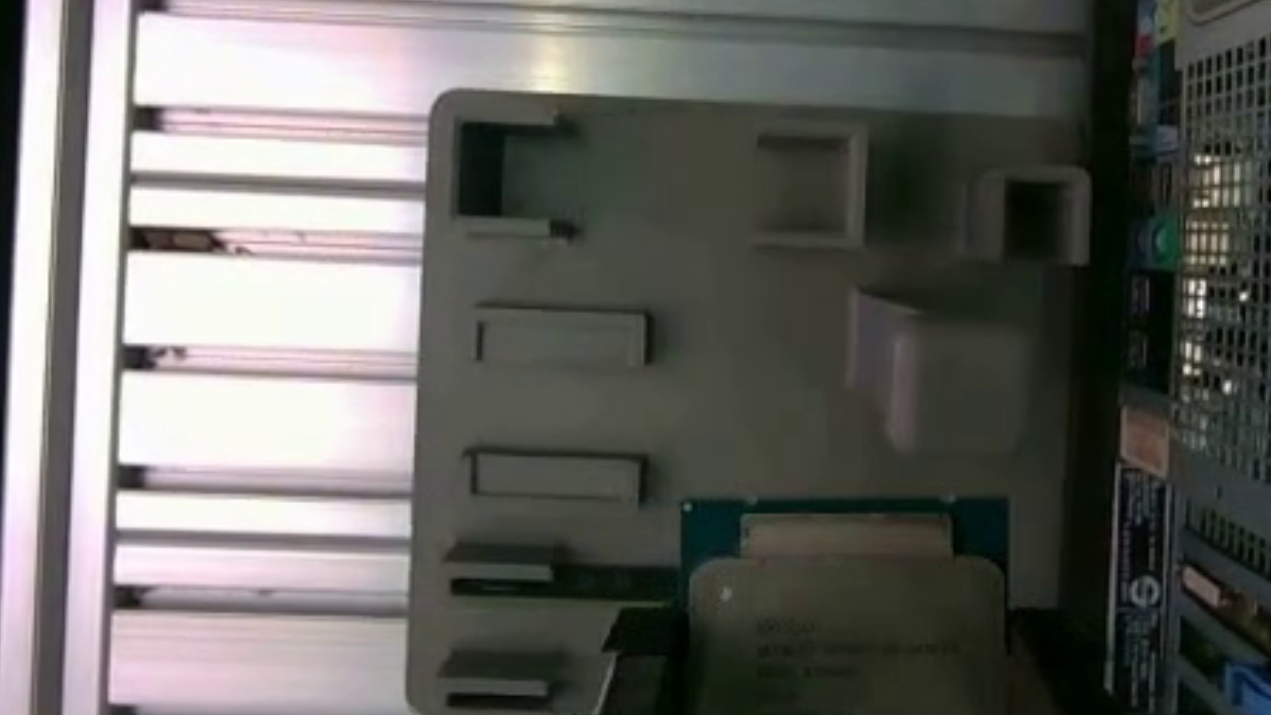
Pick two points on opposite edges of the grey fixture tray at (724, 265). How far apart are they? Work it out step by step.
Actual size ≈ 21.4 cm
Edges: (415, 401), (1064, 431)
Size in pixels = √((1064 − 415)² + (431 − 401)²) = 650 px
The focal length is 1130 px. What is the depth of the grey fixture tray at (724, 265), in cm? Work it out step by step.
Depth = focal length × actual size ÷ size in pixels = 1130 × 21.4 ÷ 650 = 37.2 cm
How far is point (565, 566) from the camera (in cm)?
36.6
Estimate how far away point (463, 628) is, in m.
0.36
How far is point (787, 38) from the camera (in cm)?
37.8
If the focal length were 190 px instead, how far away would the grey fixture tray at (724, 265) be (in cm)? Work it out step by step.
Depth = focal length × actual size ÷ size in pixels = 190 × 21.4 ÷ 650 = 6.3 cm
